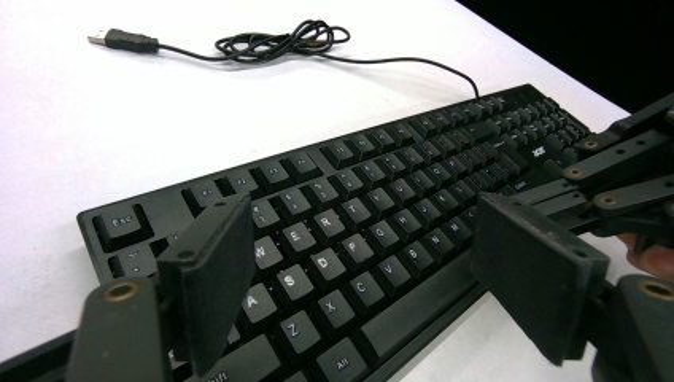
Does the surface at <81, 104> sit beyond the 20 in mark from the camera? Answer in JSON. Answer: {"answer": false}
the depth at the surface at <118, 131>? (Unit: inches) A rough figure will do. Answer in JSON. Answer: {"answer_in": 8}
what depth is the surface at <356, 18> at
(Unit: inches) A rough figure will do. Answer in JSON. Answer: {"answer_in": 16}
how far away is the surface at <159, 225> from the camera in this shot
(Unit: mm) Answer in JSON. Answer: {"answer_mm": 155}
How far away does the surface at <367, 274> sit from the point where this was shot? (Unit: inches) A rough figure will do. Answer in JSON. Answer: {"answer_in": 7}
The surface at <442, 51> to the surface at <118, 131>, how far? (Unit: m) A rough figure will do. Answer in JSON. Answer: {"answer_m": 0.36}
